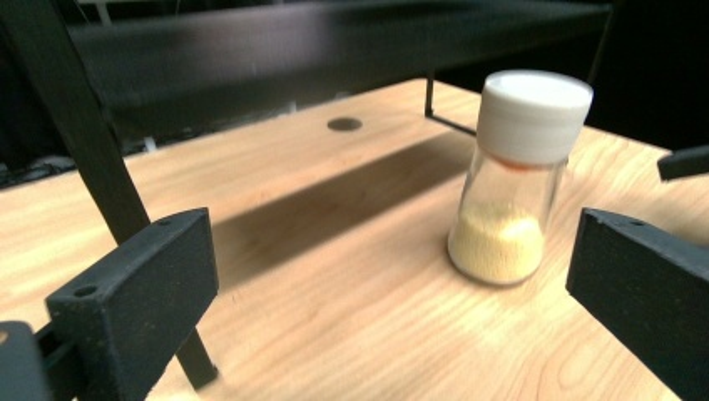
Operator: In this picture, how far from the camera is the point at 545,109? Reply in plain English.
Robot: Approximately 0.109 metres.
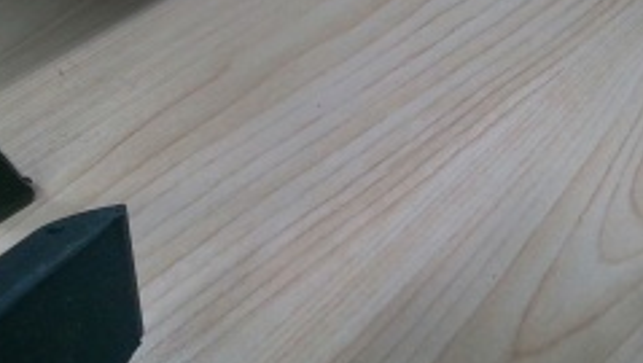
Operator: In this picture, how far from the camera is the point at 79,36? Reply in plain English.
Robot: Approximately 0.292 metres.
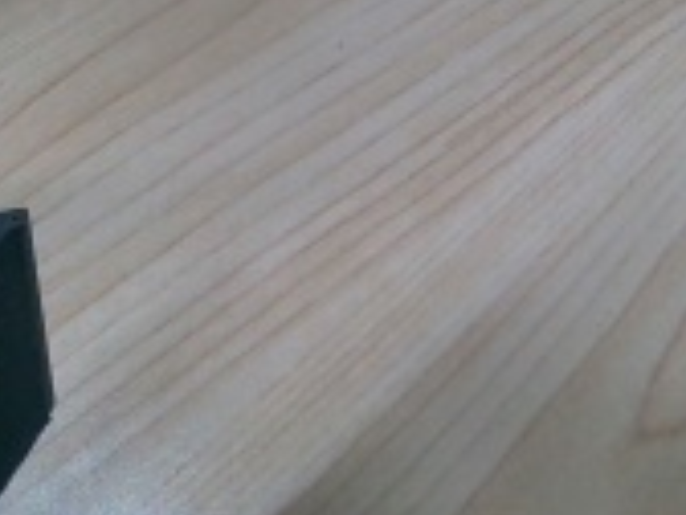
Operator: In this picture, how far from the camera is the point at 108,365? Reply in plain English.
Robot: Approximately 0.191 metres.
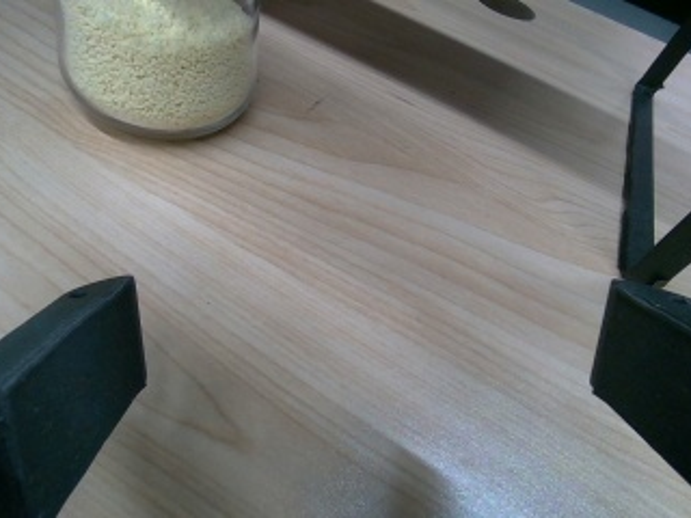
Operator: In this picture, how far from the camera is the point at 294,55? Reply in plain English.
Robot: Approximately 0.144 metres.
